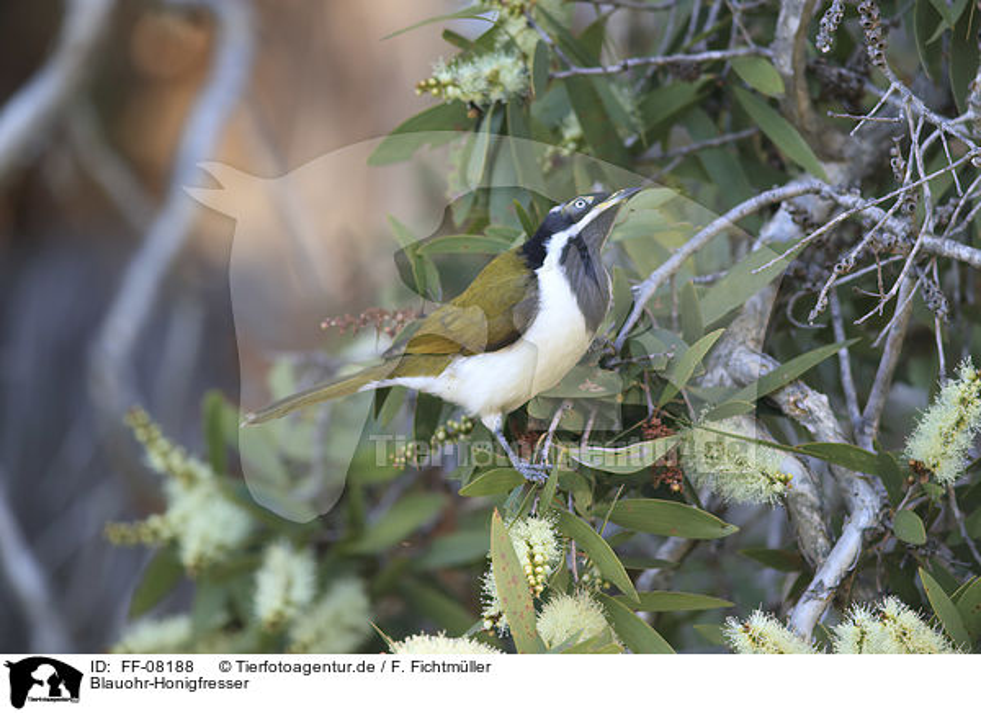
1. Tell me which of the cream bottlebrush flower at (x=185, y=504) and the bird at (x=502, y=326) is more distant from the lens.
The cream bottlebrush flower.
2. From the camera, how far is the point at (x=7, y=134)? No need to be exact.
124 cm.
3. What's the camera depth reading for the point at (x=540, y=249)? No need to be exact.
71 cm.
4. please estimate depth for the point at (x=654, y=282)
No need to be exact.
71 cm.
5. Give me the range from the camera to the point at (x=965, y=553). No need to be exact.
70 cm.
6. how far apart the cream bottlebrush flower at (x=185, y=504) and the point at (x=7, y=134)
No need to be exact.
52 cm.
